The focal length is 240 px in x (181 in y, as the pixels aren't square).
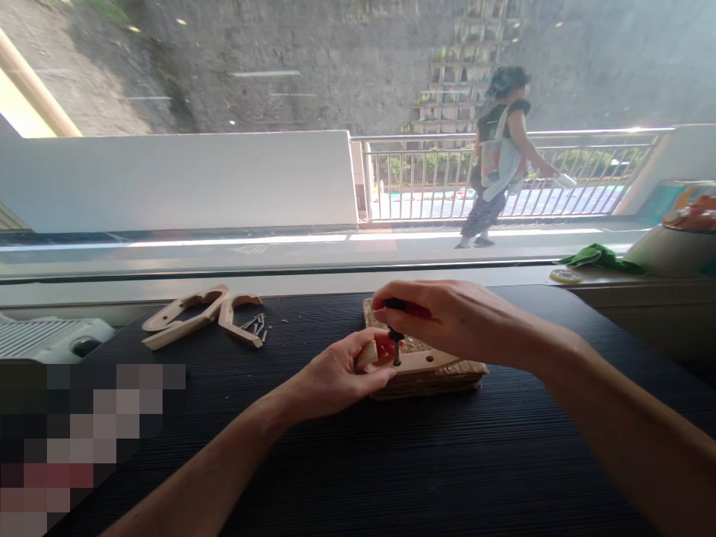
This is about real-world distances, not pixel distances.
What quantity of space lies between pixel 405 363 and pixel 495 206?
1.941m

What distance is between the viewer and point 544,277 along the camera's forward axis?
47.3 cm

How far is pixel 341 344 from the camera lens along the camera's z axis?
0.231 m

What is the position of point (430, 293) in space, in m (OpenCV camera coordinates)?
(0.051, 0.024, 0.159)

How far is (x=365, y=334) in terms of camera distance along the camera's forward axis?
0.801 feet

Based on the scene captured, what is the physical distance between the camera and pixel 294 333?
1.252 feet

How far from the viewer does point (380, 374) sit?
224 millimetres

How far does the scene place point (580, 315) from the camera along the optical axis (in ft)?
1.127

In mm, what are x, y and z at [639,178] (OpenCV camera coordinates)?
(3529, -1499, 2644)

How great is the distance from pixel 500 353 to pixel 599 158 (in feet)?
12.870

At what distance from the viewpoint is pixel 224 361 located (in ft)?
1.115

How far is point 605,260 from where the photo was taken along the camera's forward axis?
47.3 centimetres

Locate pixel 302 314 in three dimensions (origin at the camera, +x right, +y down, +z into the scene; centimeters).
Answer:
(-9.6, 10.8, 42.9)

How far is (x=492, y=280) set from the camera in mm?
471

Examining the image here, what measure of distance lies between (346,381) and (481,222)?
206.4cm
